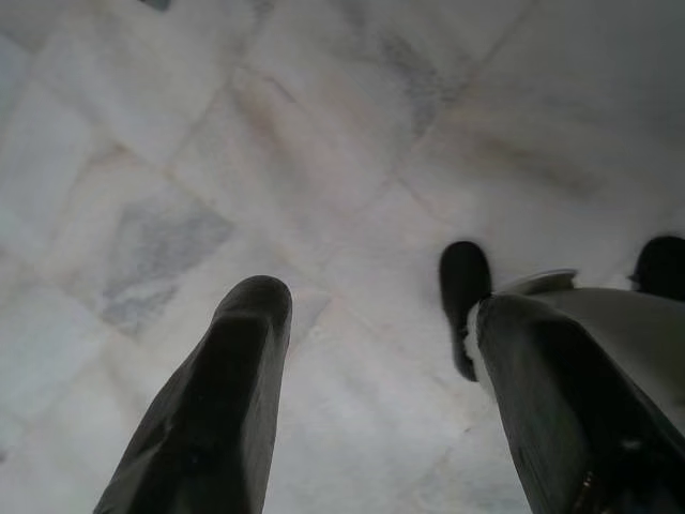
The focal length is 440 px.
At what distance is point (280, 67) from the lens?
0.622 meters

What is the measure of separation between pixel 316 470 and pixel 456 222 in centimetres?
42.5

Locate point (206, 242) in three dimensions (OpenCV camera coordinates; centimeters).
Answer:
(-20.9, -1.7, 65.4)

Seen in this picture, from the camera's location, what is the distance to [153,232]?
2.176 ft

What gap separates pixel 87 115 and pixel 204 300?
335 millimetres

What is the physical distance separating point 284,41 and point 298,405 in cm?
53.0

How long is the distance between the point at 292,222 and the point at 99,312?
345 millimetres

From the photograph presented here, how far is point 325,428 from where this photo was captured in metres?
0.652

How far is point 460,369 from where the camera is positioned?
2.034ft

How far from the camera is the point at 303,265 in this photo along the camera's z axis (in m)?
0.640

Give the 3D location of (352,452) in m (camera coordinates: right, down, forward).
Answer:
(0.010, 0.296, 0.649)

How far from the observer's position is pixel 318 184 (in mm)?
629

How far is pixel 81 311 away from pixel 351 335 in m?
0.432

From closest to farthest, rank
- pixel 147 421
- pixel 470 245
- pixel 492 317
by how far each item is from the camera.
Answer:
pixel 147 421 → pixel 492 317 → pixel 470 245

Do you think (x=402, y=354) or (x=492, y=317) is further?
(x=402, y=354)

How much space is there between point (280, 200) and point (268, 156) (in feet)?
0.216

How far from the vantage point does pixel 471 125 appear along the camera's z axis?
59.8cm

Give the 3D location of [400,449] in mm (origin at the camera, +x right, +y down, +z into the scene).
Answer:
(81, 287, 640)

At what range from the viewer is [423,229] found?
2.022ft

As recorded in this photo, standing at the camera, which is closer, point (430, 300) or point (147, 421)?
point (147, 421)

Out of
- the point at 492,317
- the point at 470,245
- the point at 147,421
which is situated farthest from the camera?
the point at 470,245

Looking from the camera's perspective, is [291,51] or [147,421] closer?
[147,421]

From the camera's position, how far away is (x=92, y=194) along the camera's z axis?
0.672m
